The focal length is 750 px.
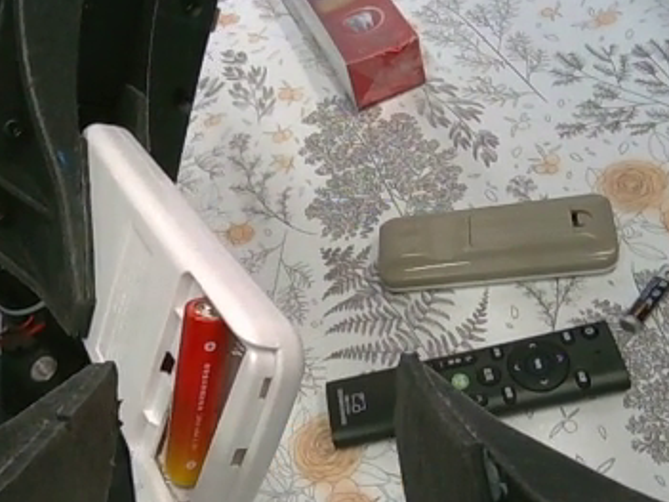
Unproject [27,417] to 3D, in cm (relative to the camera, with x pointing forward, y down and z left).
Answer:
(10.7, 2.5, 4.6)

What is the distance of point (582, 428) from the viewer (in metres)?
0.378

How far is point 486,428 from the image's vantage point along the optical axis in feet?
0.356

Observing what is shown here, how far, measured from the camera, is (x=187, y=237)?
167 mm

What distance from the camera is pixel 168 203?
0.602ft

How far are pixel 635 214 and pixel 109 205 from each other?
34.1 cm

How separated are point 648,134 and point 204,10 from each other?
1.073 feet

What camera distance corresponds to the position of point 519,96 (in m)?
0.528

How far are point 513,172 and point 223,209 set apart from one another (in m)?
0.199

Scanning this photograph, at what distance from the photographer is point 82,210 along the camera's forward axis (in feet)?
0.685

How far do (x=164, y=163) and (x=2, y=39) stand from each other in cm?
6.3

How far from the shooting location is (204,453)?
156 millimetres

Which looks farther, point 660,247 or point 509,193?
point 509,193

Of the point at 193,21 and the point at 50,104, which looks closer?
the point at 50,104

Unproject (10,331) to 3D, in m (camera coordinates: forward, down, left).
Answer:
(0.513, 0.057, 0.231)

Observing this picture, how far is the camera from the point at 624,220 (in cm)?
44.7

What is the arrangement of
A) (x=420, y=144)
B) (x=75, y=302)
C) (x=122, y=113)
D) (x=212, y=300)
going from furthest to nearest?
1. (x=420, y=144)
2. (x=122, y=113)
3. (x=75, y=302)
4. (x=212, y=300)

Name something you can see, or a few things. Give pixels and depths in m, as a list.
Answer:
- black remote [483, 382]: 0.389 m
- grey remote [498, 241]: 0.432 m
- small dark cylinder [645, 298]: 0.404 m
